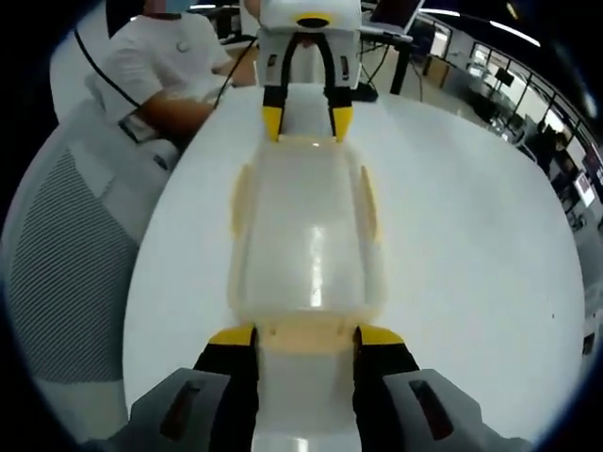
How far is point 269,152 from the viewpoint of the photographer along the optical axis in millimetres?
200

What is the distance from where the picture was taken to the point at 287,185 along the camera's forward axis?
17.1cm

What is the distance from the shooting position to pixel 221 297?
13.5cm

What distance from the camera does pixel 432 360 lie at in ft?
0.36

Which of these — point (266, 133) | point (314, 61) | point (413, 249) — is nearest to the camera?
point (413, 249)

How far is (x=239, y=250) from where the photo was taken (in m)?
0.14

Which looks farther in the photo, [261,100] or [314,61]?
[314,61]

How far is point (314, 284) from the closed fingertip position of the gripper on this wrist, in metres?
0.02

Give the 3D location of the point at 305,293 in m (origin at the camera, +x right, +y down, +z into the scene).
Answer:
(0.001, 0.041, 0.127)

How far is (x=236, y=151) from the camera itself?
0.700ft

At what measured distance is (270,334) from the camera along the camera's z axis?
110 mm

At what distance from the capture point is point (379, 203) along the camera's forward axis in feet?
0.58

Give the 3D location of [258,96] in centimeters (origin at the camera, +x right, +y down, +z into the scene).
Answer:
(-8.5, -24.7, 29.7)

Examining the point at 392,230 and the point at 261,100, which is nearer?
the point at 392,230

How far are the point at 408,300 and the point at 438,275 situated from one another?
0.04 meters

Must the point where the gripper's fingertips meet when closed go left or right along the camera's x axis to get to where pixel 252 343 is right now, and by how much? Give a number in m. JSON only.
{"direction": "left", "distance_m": 0.037}

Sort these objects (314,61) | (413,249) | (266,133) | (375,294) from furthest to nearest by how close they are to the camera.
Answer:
(314,61), (266,133), (413,249), (375,294)

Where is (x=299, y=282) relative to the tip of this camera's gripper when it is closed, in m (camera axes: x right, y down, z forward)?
(-0.015, -0.021, 0.003)

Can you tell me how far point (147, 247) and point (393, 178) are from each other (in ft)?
0.88

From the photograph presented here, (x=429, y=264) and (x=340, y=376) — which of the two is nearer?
(x=340, y=376)

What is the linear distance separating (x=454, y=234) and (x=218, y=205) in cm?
23.9

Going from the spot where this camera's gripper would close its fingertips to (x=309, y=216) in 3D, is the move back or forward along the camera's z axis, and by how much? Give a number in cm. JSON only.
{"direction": "forward", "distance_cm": 2.8}

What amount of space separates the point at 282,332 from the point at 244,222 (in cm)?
8.9

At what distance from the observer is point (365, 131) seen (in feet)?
0.79

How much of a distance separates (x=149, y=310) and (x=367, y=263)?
7.39 inches

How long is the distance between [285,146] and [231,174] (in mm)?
66

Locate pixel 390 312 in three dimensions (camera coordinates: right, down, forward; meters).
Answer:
(0.064, 0.061, 0.131)
